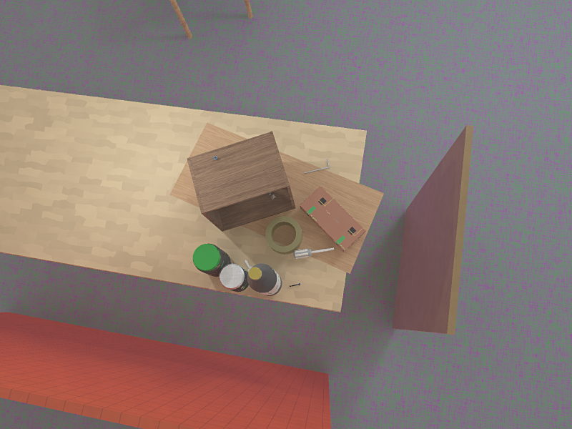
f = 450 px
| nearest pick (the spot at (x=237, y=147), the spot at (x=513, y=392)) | the spot at (x=237, y=147) |
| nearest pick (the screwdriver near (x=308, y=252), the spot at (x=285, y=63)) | the screwdriver near (x=308, y=252) |
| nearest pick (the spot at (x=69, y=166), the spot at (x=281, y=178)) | the spot at (x=281, y=178) |
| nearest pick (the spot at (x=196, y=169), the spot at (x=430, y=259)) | the spot at (x=196, y=169) |
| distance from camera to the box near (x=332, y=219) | 1.37 m |
